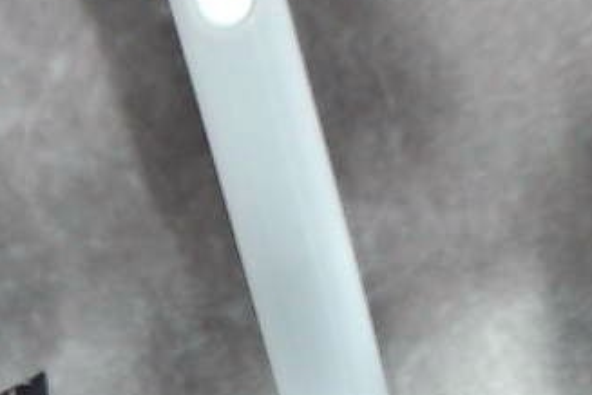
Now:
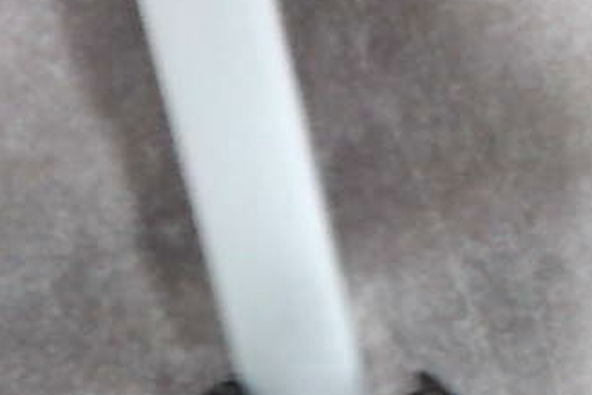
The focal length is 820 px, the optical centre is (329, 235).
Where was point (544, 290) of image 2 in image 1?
[570, 351]
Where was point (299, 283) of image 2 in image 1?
[353, 354]
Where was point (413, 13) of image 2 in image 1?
[439, 112]
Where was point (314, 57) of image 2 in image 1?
[354, 154]
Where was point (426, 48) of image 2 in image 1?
[452, 141]
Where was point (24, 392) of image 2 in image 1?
out of view
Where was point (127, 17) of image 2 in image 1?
[192, 129]
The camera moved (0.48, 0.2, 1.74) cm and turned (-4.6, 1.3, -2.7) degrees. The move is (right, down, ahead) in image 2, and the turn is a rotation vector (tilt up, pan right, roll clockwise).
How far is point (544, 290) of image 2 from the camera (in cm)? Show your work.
In image 1: (570, 351)
Lens distortion: small
Corrected for the turn = (570, 351) rotated by (4.6, -1.3, 2.7) degrees = (544, 295)
Shift in y = 295 − 290 = 5 px, too small to triangulate
Depth ≈ 13.8 cm
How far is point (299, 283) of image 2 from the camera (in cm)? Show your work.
In image 1: (353, 354)
Lens distortion: small
Corrected for the turn = (353, 354) rotated by (4.6, -1.3, 2.7) degrees = (330, 288)
Shift in x = 330 − 299 = 31 px
Pixels from centre = 330 − 329 = 1 px
Depth = (focal length × move right − pixels from centre × move ahead) / shift = (820 × 0.48 − 1 × 1.74) / 31 = (393.6 − 1.74) / 31 = 391.86 / 31 = 12.6 cm
